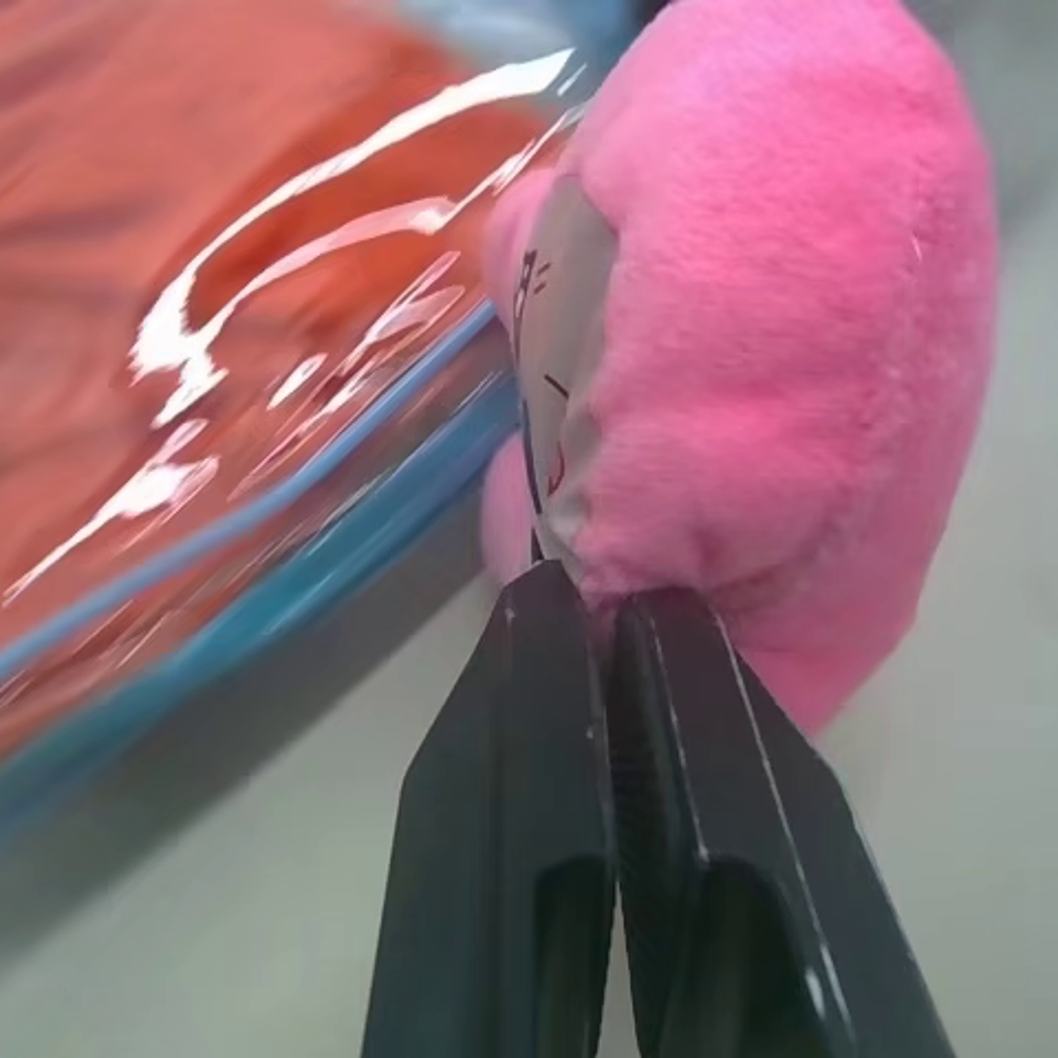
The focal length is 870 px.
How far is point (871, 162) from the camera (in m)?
0.08
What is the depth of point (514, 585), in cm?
8.1
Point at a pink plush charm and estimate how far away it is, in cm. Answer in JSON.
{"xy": [743, 281], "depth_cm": 7.4}
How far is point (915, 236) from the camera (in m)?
0.07
